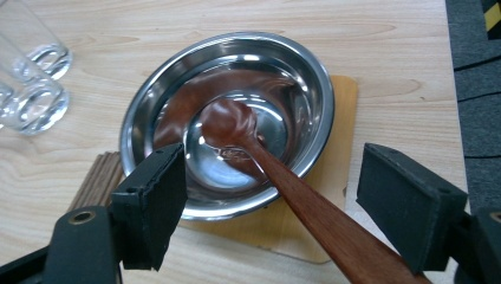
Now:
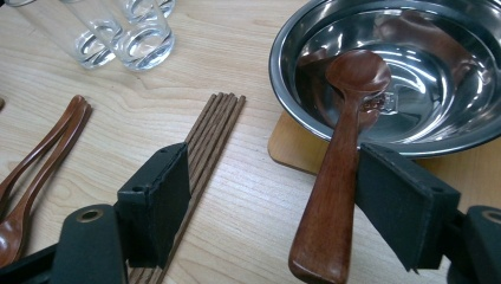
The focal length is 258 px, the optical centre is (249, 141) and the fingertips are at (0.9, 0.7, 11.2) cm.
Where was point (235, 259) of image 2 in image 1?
out of view
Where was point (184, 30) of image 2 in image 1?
[80, 86]
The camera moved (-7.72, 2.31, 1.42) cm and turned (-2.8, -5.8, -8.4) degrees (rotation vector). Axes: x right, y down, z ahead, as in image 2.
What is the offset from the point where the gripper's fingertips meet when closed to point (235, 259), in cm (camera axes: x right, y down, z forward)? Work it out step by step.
Match in image 1: out of view, so can't triangulate
Estimated depth: about 15.8 cm
Right of the camera = (x - centre x) * depth / focal length = (235 - 249) * 15.8 / 258 = -0.9 cm
Down from the camera = (y - centre y) * depth / focal length = (259 - 141) * 15.8 / 258 = 7.2 cm
From the fingertips = (right, down, depth) - fingertips = (-0.9, 7.2, 15.8) - (0.9, 0.7, 11.2) = (-1.8, 6.5, 4.6) cm
Between the fingers? no
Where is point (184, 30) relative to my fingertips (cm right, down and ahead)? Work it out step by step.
Match in image 1: (80, 86)
Lens distortion: small
Corrected for the turn = (80, 86) rotated by (2.8, 5.8, 8.4) degrees = (123, 55)
Disparity in x = 123 - 184 = -61 px
Pixels from centre = 123 - 249 = -126 px
Depth = (focal length * move right - pixels from centre * move ahead) / disparity = (258 * (-7.72) - (-126) * 1.42) / (-61) = (-1991.76 - (-178.92)) / (-61) = -1812.84 / (-61) = 29.7 cm
Right of the camera = (x - centre x) * depth / focal length = (184 - 249) * 29.7 / 258 = -7.5 cm
Down from the camera = (y - centre y) * depth / focal length = (30 - 141) * 29.7 / 258 = -12.8 cm
From the fingertips = (right, down, depth) - fingertips = (-7.5, -12.8, 29.7) - (0.9, 0.7, 11.2) = (-8.4, -13.5, 18.5) cm
Between the fingers? no
